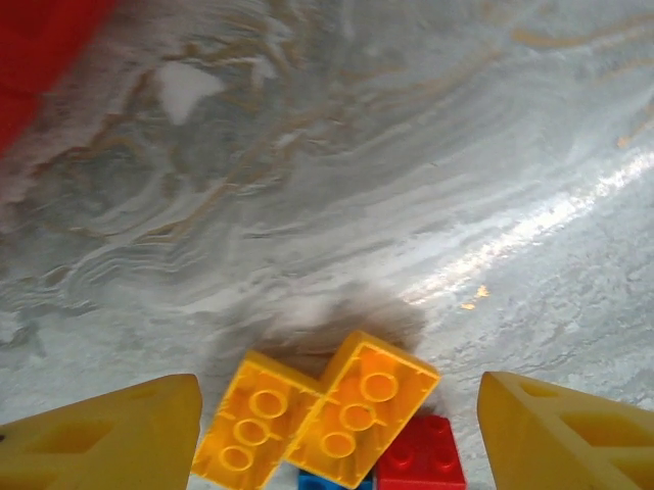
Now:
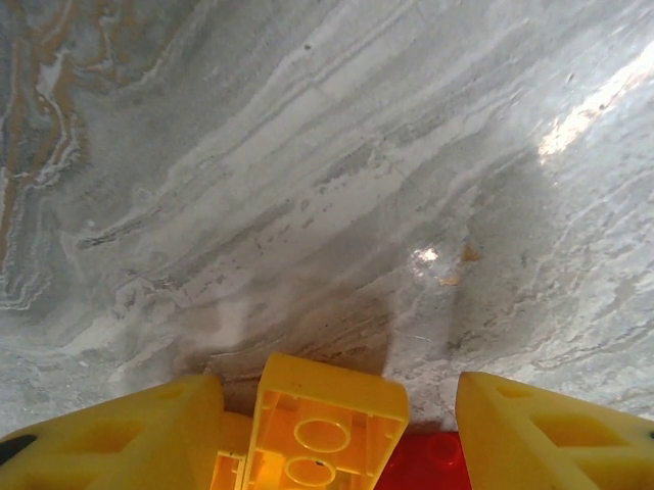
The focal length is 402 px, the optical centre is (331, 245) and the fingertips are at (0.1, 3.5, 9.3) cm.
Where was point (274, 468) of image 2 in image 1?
[329, 413]
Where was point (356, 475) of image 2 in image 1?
[383, 426]
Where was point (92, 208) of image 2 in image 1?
[268, 215]
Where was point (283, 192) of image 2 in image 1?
[392, 233]
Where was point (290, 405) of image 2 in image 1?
[370, 359]
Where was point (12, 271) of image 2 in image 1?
[182, 242]
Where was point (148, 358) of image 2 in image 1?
[246, 326]
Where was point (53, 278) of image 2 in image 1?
[210, 253]
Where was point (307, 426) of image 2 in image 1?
[371, 379]
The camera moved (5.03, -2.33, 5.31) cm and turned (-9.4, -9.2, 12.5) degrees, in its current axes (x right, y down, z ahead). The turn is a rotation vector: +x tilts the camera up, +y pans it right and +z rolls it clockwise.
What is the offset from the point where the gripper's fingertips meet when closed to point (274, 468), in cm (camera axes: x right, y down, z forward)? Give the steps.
Match in image 1: (329, 413)
Lens distortion: small
With the camera's turn undone = (329, 413) rotated by (9.4, 9.2, -12.5) degrees = (421, 332)
Disparity in x = 421 - 274 = 147 px
Pixels from centre = 421 - 331 = 90 px
Depth = (focal length * move right - pixels from centre * move ahead) / disparity = (402 * 5.03 - 90 * 5.31) / 147 = (2022.06 - 477.9) / 147 = 1544.16 / 147 = 10.5 cm
Right of the camera = (x - centre x) * depth / focal length = (274 - 331) * 10.5 / 402 = -1.5 cm
Down from the camera = (y - centre y) * depth / focal length = (468 - 245) * 10.5 / 402 = 5.8 cm
Offset = (right, down, depth) - fingertips = (-1.5, 5.8, 10.5) - (0.1, 3.5, 9.3) = (-1.6, 2.3, 1.2) cm
Between the fingers? no
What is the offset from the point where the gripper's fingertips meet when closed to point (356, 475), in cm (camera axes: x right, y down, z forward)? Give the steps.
Match in image 1: (383, 426)
Lens distortion: small
With the camera's turn undone = (383, 426) rotated by (9.4, 9.2, -12.5) degrees = (476, 336)
Disparity in y = 336 - 475 = -139 px
Pixels from centre = 336 - 245 = 91 px
Depth = (focal length * move down - pixels from centre * move ahead) / disparity = (402 * (-2.33) - 91 * 5.31) / (-139) = (-936.66 - 483.21) / (-139) = -1419.87 / (-139) = 10.2 cm
Right of the camera = (x - centre x) * depth / focal length = (356 - 331) * 10.2 / 402 = 0.6 cm
Down from the camera = (y - centre y) * depth / focal length = (475 - 245) * 10.2 / 402 = 5.8 cm
Offset = (right, down, depth) - fingertips = (0.6, 5.8, 10.2) - (0.1, 3.5, 9.3) = (0.5, 2.3, 0.9) cm
Between the fingers? no
